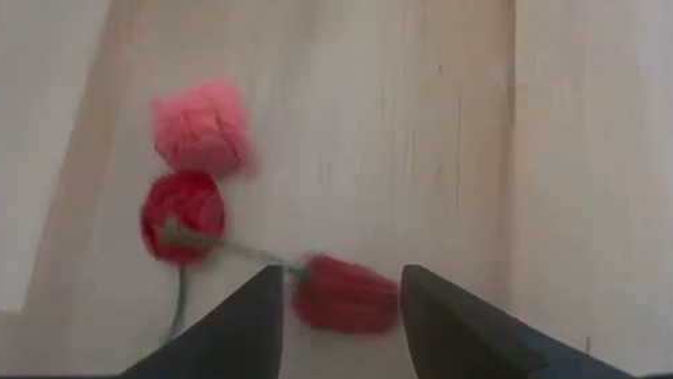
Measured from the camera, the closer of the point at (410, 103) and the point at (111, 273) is the point at (111, 273).
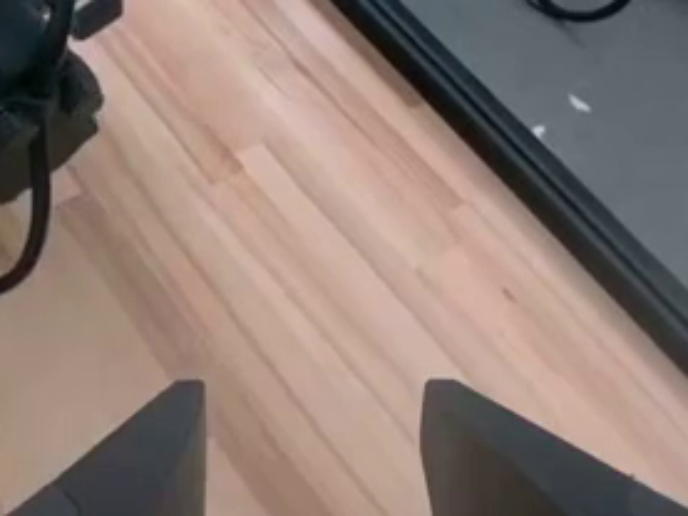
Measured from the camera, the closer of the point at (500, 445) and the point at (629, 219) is the point at (500, 445).
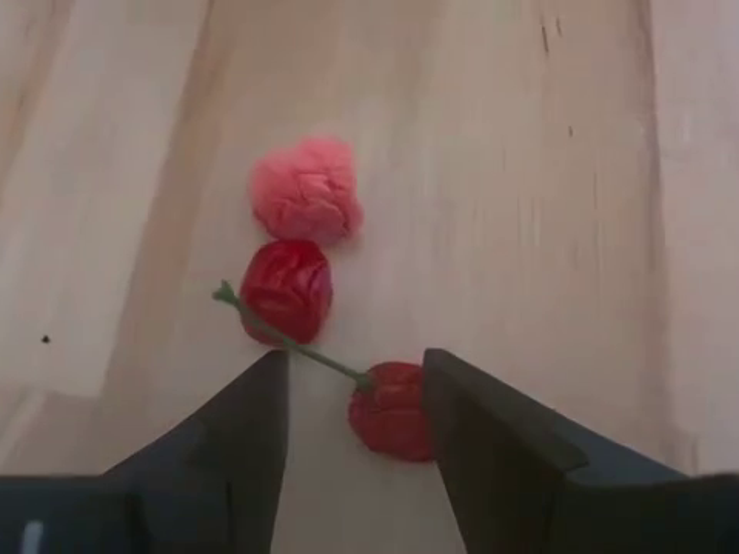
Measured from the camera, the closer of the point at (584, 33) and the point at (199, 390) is the point at (199, 390).
